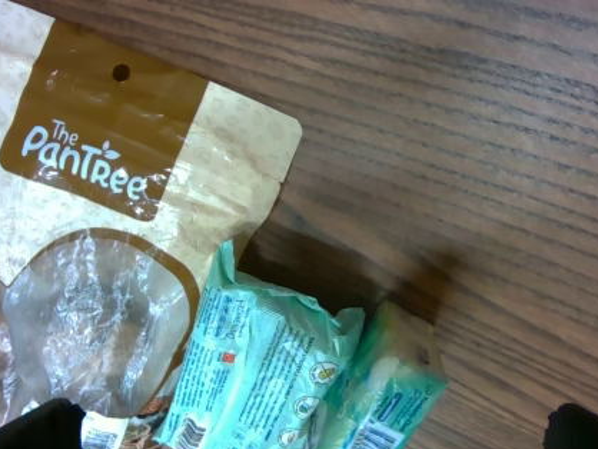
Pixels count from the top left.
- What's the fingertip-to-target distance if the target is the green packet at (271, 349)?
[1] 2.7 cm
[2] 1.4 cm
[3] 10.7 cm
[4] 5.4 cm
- [3] 10.7 cm
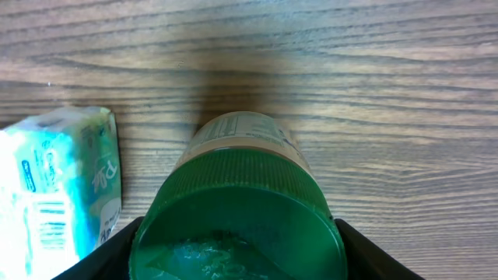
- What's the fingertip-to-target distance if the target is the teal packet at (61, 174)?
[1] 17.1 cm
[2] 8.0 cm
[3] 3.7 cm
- [2] 8.0 cm
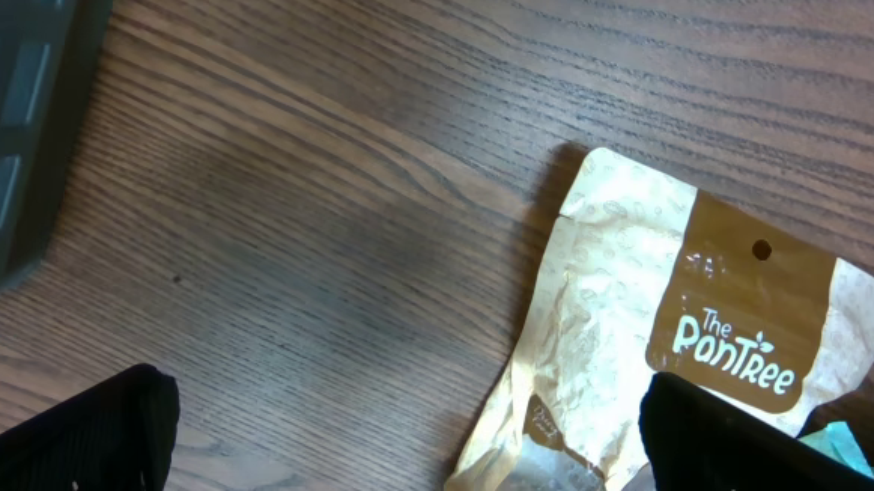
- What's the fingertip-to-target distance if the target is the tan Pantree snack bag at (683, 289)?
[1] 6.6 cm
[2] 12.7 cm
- [2] 12.7 cm
